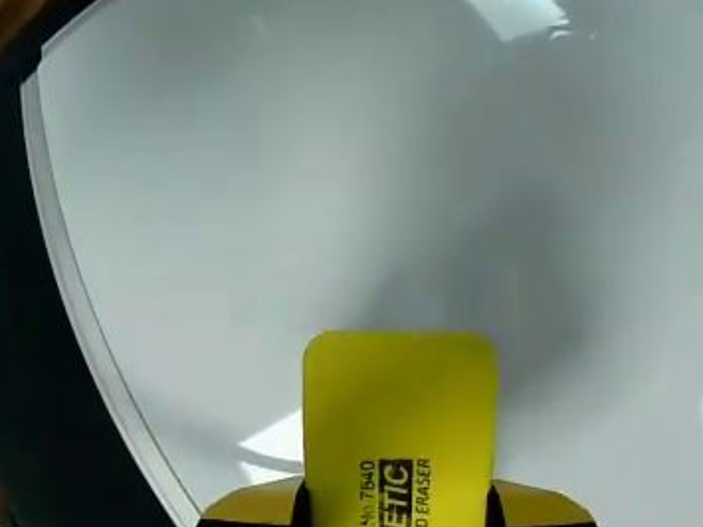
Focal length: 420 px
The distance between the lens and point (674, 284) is 6 inches.
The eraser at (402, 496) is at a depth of 3 inches.
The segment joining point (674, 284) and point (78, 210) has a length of 12 inches.
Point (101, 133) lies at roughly 7 inches from the camera.
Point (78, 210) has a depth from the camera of 7 inches.
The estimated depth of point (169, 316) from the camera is 7 inches.
